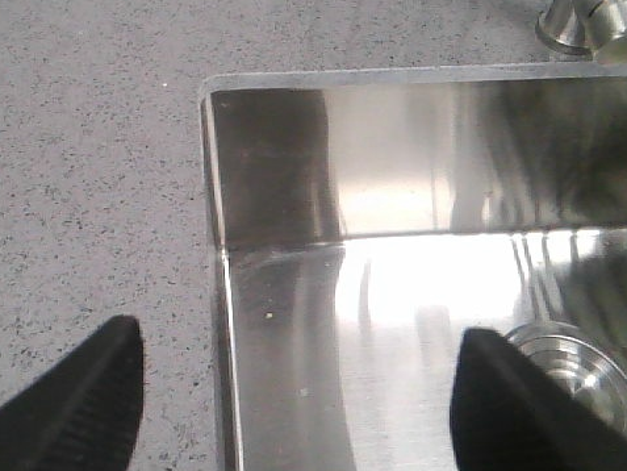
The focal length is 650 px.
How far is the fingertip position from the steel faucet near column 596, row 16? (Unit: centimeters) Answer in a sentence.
The Euclidean distance from the gripper fingertips to the steel faucet near column 596, row 16 is 41.7 cm.

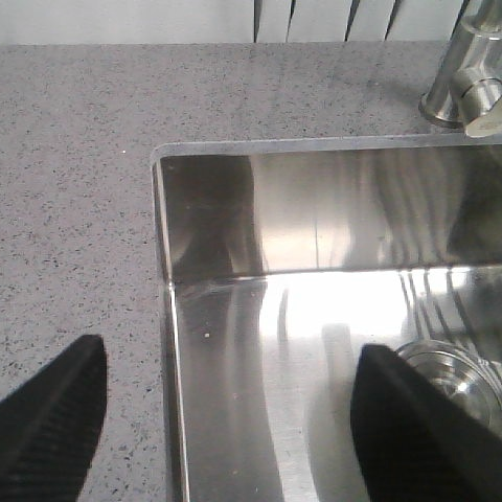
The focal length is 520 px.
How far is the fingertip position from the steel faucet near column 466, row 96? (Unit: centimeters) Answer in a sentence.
The Euclidean distance from the gripper fingertips to the steel faucet near column 466, row 96 is 42.0 cm.

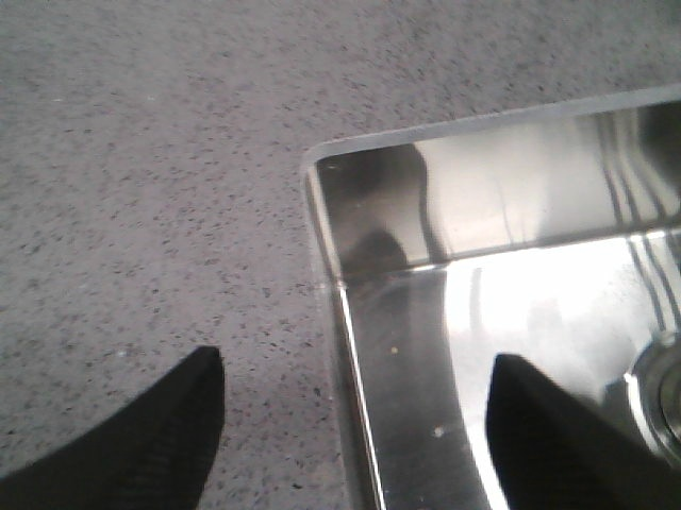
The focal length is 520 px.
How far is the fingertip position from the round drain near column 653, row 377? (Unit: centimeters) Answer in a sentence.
The Euclidean distance from the gripper fingertips to the round drain near column 653, row 377 is 43.2 cm.

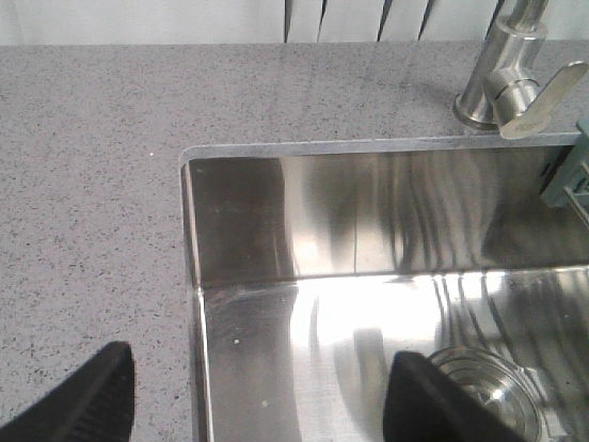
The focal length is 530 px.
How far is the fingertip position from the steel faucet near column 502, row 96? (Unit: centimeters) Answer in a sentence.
The Euclidean distance from the gripper fingertips to the steel faucet near column 502, row 96 is 41.6 cm.

